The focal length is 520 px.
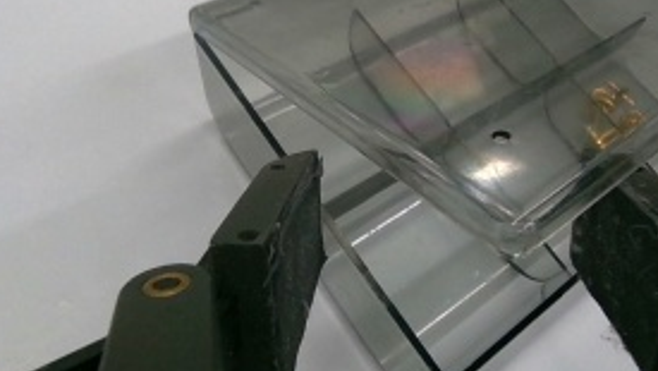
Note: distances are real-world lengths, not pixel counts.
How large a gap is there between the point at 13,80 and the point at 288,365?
0.168 m

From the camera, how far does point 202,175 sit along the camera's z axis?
0.187 m

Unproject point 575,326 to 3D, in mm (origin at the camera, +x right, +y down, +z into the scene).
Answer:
(89, 51, 178)

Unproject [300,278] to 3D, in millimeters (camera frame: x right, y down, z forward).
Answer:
(-4, 15, 88)

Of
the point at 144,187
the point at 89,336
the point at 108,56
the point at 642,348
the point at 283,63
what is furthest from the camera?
the point at 108,56

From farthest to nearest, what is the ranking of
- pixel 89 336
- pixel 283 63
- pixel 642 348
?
1. pixel 89 336
2. pixel 283 63
3. pixel 642 348

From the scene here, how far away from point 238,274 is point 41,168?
5.39 inches

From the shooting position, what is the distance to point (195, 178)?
0.612 ft

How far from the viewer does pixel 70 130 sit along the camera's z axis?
190mm

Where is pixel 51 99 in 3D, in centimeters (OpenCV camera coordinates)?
(-9.6, -3.0, 19.5)

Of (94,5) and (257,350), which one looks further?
(94,5)

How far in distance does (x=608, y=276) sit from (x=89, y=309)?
146 mm

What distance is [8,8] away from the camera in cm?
20.9

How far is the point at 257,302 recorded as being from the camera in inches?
2.94

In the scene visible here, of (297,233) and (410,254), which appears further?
(410,254)

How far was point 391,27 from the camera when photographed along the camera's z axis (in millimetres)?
149

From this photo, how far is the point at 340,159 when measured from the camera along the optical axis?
193mm

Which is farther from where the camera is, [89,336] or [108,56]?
[108,56]

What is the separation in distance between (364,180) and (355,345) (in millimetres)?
58

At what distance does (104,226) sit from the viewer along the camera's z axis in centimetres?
17.7

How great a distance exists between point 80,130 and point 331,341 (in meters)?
0.112

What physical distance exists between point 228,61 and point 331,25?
1.50 inches

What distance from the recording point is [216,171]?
0.618ft
